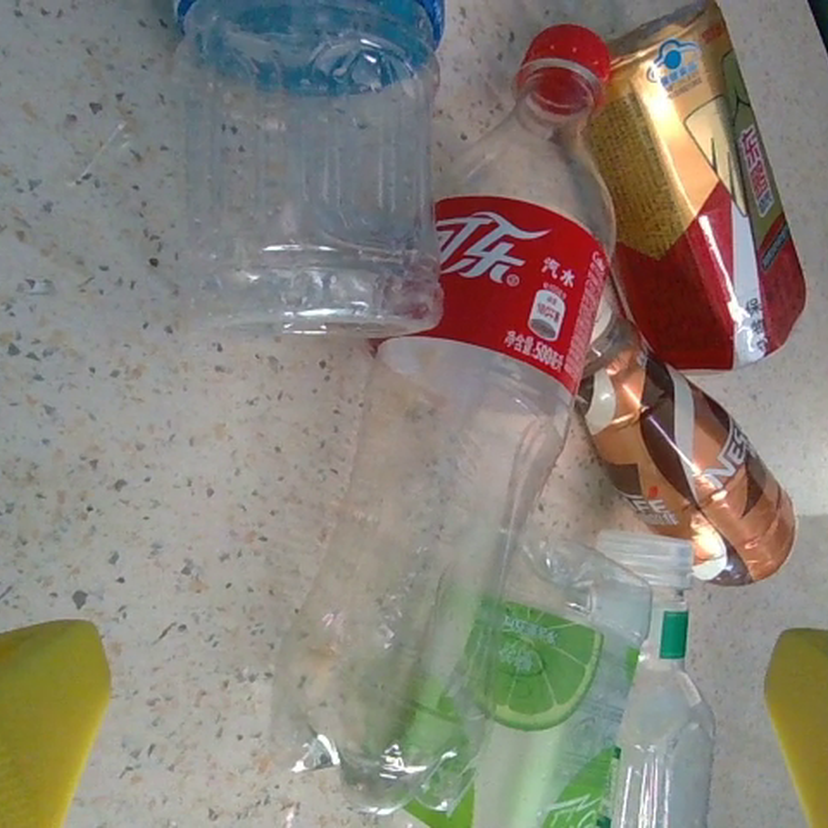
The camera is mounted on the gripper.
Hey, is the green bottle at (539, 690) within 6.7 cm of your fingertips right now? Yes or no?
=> No.
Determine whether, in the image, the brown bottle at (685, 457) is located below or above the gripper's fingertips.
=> Above.
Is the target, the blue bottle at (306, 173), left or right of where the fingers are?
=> Left.
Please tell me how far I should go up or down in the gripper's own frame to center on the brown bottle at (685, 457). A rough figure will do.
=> Down: 6 cm.
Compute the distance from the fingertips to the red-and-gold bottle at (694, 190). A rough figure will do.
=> 22 cm.
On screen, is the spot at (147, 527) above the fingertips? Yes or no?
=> Yes.
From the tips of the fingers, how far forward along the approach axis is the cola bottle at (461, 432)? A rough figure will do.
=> 9 cm.
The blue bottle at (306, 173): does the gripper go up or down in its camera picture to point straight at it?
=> Up.
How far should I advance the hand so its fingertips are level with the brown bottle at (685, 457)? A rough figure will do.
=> 16 cm.
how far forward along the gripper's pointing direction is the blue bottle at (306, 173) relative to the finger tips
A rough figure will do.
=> 9 cm.
